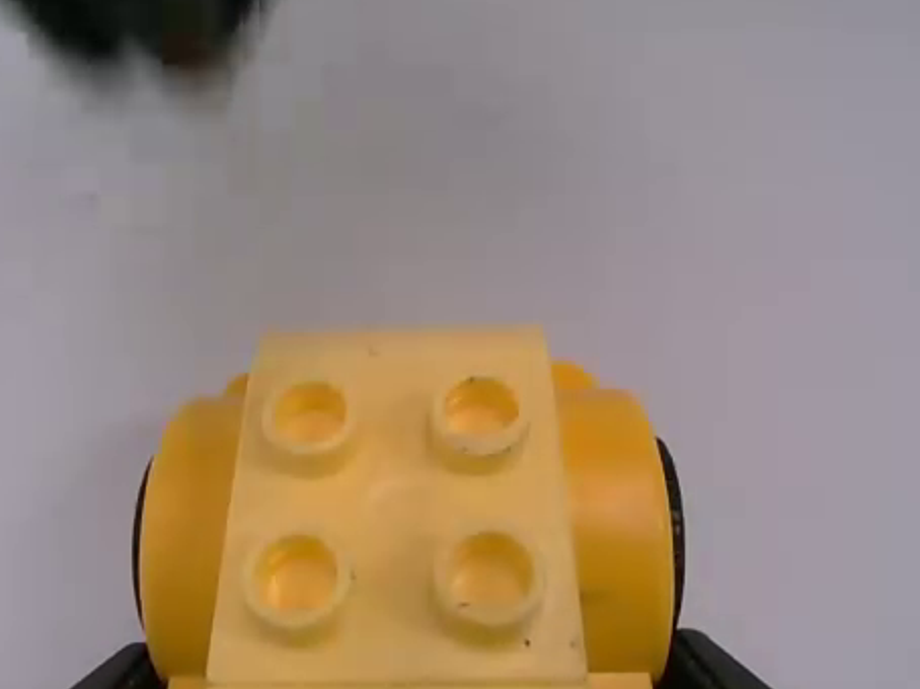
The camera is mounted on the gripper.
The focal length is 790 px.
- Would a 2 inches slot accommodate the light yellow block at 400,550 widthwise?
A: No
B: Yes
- B: Yes
